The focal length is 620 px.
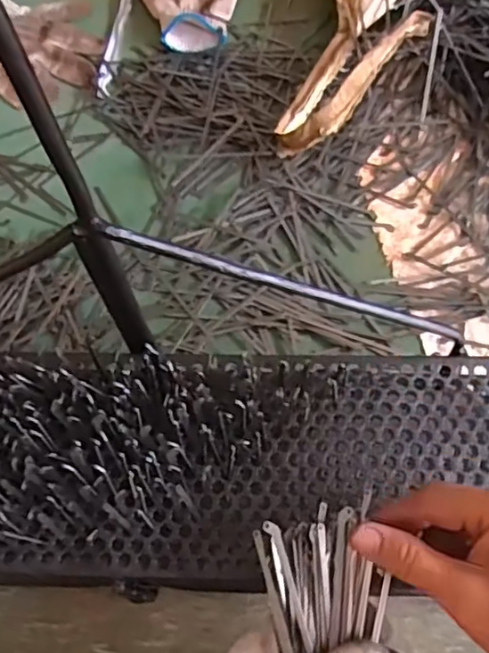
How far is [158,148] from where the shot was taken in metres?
0.613

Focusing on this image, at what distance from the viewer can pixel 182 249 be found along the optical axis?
315 mm

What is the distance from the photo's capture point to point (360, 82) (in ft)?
1.760

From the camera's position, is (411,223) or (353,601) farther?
(411,223)

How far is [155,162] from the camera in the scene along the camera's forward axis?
1.993 feet

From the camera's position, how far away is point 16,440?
0.366 metres

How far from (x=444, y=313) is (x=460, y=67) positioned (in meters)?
0.273

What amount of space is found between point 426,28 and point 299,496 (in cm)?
47.8

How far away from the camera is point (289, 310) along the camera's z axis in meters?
0.520

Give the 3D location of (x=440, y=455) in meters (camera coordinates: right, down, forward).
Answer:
(0.123, 0.080, 0.385)

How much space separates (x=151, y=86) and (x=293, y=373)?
394 millimetres

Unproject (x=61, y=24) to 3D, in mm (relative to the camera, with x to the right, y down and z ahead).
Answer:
(-206, -341, 694)

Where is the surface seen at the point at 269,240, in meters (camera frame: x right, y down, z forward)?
(0.023, -0.079, 0.561)

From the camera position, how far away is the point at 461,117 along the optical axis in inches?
23.88

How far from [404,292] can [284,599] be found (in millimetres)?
295

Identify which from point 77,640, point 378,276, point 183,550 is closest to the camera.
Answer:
point 183,550

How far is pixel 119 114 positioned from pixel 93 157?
55 millimetres

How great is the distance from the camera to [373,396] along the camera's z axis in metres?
0.399

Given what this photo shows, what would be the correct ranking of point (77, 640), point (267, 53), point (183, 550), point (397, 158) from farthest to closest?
point (267, 53)
point (397, 158)
point (77, 640)
point (183, 550)

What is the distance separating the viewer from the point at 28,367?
38.9cm

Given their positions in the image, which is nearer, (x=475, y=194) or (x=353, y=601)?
(x=353, y=601)

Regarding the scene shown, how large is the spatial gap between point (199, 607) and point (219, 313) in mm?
229

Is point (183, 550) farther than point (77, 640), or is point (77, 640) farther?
point (77, 640)
